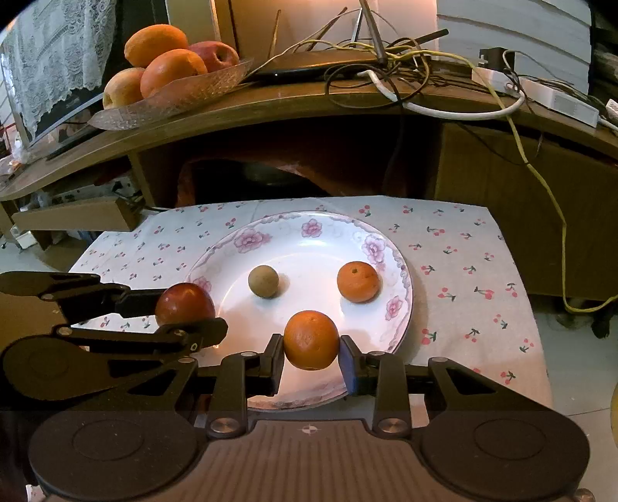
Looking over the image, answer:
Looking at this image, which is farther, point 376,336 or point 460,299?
point 460,299

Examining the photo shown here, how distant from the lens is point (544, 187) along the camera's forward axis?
0.787 feet

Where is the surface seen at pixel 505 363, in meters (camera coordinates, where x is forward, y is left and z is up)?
(0.165, -0.140, -0.066)

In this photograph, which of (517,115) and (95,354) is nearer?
(95,354)

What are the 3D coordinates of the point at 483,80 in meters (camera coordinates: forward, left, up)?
(0.211, -0.181, 0.203)

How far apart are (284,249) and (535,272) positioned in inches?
14.19

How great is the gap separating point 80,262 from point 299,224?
34.5 centimetres

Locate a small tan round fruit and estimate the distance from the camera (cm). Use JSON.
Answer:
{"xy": [262, 281], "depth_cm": 22.7}

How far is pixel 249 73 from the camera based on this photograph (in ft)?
1.12

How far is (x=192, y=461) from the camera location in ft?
0.14

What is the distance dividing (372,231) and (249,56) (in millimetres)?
469

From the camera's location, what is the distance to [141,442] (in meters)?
0.04

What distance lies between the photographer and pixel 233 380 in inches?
3.11

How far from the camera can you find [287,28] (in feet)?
1.53

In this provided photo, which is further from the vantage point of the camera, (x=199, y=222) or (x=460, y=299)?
(x=199, y=222)

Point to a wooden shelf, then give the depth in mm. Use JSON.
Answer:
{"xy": [309, 100], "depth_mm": 248}

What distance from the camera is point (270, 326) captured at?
0.22m

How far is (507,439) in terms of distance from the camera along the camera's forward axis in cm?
4.2

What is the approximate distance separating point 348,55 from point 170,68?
261 millimetres
